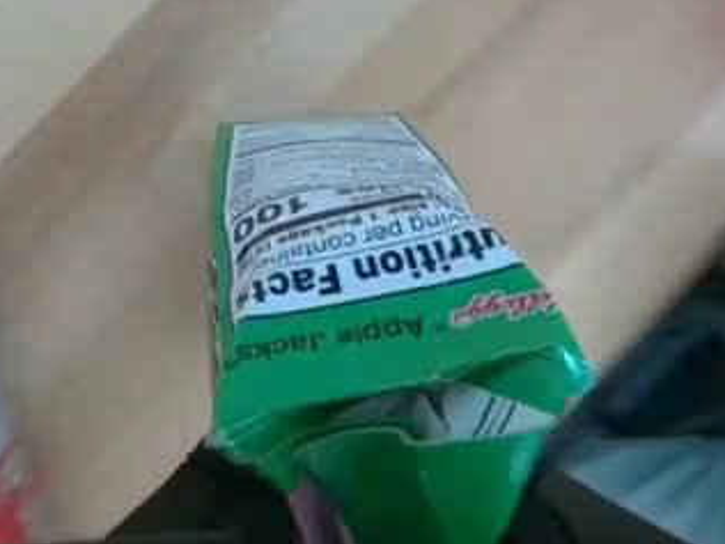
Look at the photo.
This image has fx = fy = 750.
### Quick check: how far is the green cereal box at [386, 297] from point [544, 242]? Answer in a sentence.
A string stretched from the green cereal box at [386, 297] to point [544, 242] would measure 15.2 centimeters.

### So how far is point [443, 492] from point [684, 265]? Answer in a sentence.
The distance from point [443, 492] to point [684, 265] is 20.6 centimeters.

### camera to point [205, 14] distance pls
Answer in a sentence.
In camera coordinates, point [205, 14] has a depth of 17.2 centimeters.

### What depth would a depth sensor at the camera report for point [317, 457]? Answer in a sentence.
From the lens, point [317, 457] is about 7.4 centimeters away.

